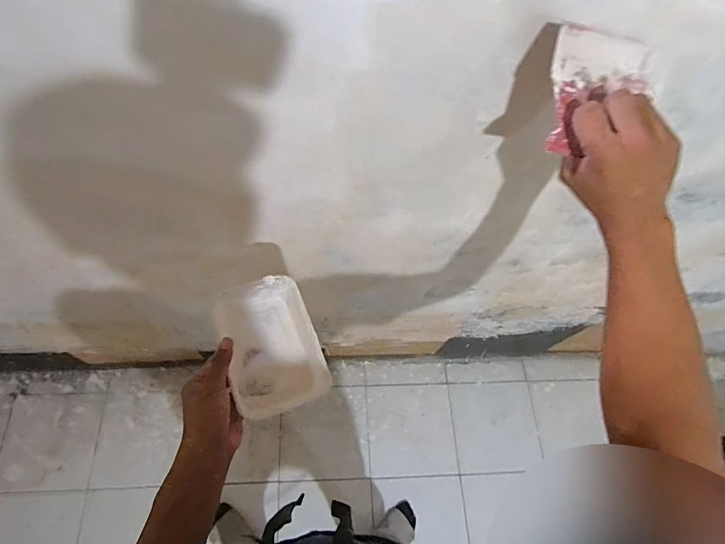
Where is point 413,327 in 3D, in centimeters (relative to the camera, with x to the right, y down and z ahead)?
(14.4, 15.9, 120.4)

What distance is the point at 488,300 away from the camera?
3.410 feet

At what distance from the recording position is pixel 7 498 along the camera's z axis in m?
1.152

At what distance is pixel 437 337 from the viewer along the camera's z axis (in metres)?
1.302

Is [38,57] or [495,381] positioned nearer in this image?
[38,57]

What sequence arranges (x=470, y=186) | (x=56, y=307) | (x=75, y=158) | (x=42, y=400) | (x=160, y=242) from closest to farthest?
(x=75, y=158)
(x=470, y=186)
(x=160, y=242)
(x=56, y=307)
(x=42, y=400)

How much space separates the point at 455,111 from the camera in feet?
1.588

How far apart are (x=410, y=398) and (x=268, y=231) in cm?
100.3

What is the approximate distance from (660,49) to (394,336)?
0.973 metres

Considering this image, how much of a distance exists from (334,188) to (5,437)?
1.433m

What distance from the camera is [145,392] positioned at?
1.342m

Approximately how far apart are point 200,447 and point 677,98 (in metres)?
0.660

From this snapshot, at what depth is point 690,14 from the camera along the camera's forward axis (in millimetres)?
391

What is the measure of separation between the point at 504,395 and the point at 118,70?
4.766 ft

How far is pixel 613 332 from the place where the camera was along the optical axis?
401mm

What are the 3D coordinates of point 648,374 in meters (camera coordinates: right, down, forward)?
(0.253, 0.091, 0.377)

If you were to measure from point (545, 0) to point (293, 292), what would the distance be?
412 mm

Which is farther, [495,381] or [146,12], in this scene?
[495,381]

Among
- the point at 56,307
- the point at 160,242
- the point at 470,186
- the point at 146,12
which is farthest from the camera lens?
the point at 56,307

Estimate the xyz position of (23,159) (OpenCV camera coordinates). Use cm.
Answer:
(-39.0, -12.9, 46.9)

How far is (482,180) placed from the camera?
0.604 metres

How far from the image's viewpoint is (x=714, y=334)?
4.178ft

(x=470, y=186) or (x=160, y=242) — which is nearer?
(x=470, y=186)
